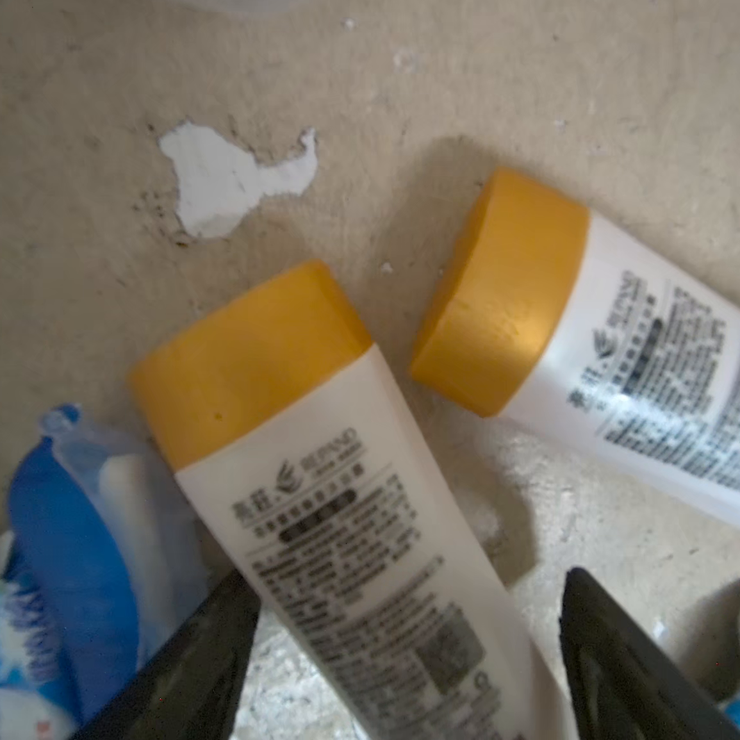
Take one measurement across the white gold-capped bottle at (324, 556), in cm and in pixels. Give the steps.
True size ≈ 3.9 cm
Endpoints: (257, 594), (448, 488)
Apparent size = √((448 - 257)² + (594 - 488)²) = 218 px
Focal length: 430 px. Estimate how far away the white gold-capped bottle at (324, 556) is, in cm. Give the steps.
Distance from the camera = focal length · true size / apparent size = 430 · 3.9 / 218 = 7.7 cm
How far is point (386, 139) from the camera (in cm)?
9.0
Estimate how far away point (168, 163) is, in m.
0.085
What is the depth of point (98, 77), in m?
0.082
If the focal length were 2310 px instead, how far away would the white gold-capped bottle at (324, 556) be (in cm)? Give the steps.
Distance from the camera = focal length · true size / apparent size = 2310 · 3.9 / 218 = 41.3 cm
